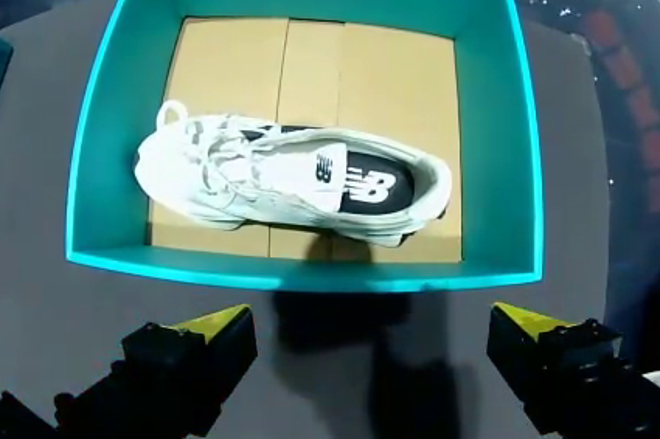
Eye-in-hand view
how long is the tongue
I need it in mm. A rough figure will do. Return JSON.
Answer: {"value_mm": 67}
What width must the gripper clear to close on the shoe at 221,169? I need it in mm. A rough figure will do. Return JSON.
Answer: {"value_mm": 75}
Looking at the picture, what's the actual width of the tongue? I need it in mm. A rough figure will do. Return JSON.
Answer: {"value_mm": 42}
